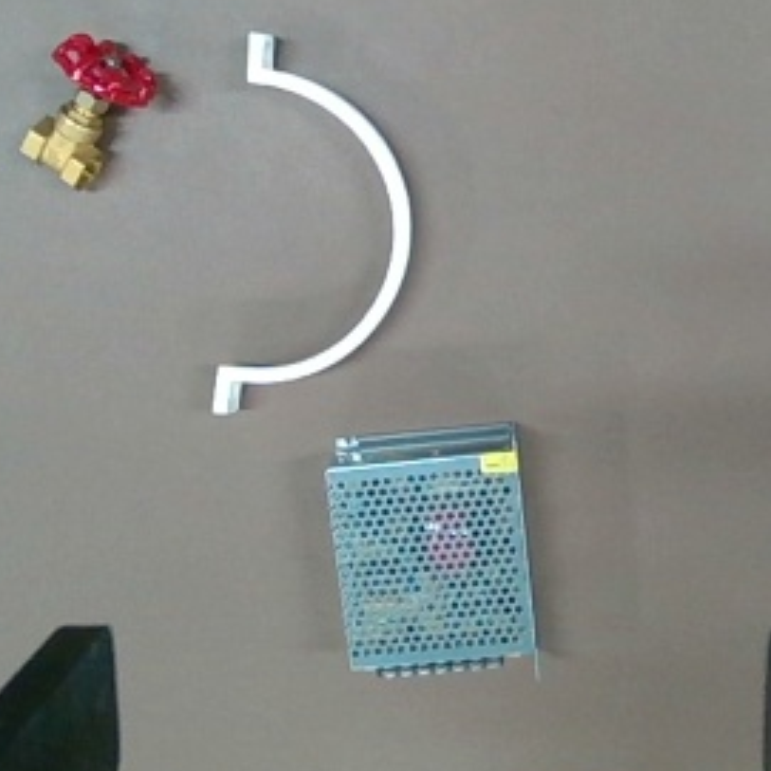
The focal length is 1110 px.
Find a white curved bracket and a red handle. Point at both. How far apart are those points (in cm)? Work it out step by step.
White curved bracket: at (263, 49), depth ≈ 55.7 cm
Red handle: at (106, 69), depth ≈ 53.8 cm
Difference across the image ≈ 7.4 cm
Depth difference = 55.7 - 53.8 = 1.9 cm
Total distance = sqrt(difference across the image^2 + depth difference^2) = sqrt(7.4^2 + 1.9^2) = 7.6 cm
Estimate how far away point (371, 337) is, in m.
0.593
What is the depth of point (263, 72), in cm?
55.5
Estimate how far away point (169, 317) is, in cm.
59.3
